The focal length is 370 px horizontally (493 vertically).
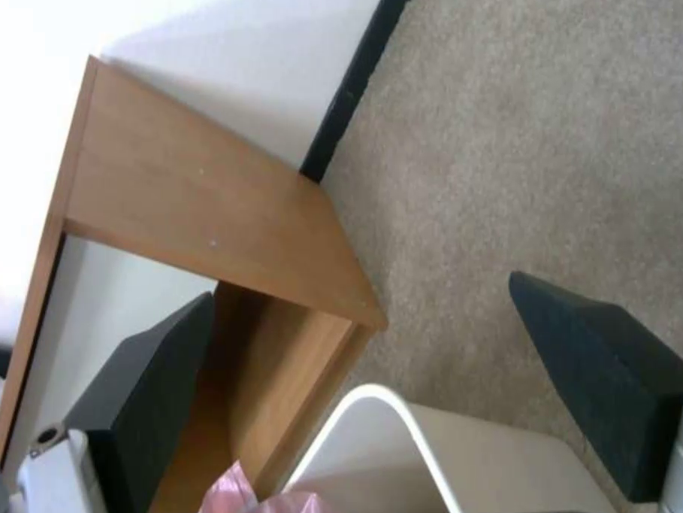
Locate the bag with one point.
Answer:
(270, 505)

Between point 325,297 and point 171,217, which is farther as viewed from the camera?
point 325,297

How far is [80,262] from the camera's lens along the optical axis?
336 mm

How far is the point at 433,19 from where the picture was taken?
0.671 metres

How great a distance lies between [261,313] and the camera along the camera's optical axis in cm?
75.1

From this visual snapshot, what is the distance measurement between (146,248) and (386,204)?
41.4 cm

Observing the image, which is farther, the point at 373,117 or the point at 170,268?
the point at 373,117

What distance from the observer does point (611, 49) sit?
45.0 cm

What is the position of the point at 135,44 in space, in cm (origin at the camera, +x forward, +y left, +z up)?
(56.5, 32.4, 25.1)

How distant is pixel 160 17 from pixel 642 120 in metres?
0.661

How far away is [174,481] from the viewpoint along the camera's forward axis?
24.43 inches

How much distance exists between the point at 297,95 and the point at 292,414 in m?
0.457

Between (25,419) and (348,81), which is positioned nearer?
(25,419)

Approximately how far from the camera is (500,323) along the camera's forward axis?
1.573ft

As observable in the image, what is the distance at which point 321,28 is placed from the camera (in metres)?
0.685

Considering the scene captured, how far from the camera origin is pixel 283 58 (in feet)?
2.230

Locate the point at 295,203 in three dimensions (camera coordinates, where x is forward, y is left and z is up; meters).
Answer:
(0.670, 0.084, 0.073)

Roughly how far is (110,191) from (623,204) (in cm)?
55.6
